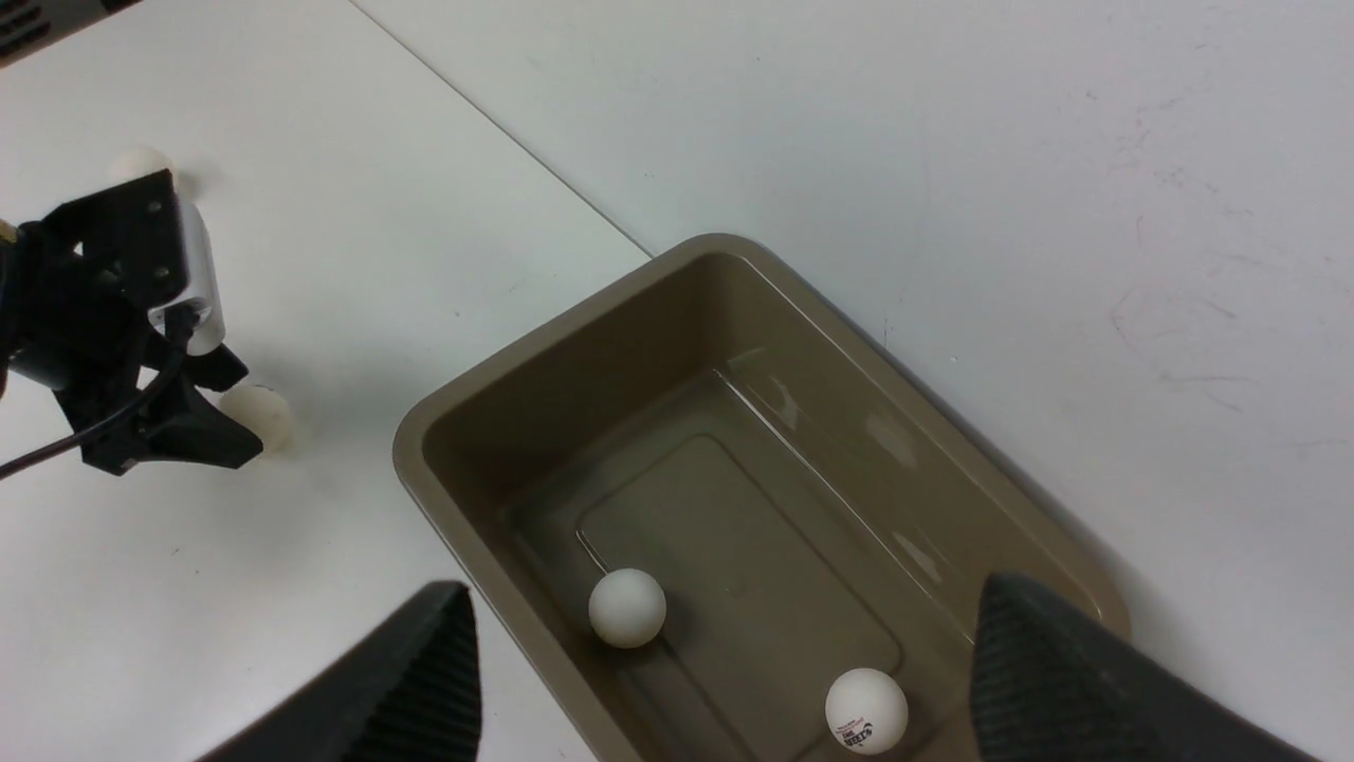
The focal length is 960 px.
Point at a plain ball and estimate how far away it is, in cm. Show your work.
Location: (627, 604)
Edges: (627, 568), (627, 648)
Apparent span = 648 − 568 = 80 px
Real span ≈ 4.1 cm
Depth = focal length × real span ÷ apparent span = 960 × 4.1 ÷ 80 = 49.2 cm
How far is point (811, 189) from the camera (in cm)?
47.9
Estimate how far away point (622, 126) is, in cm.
57.8
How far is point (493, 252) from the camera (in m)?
0.646
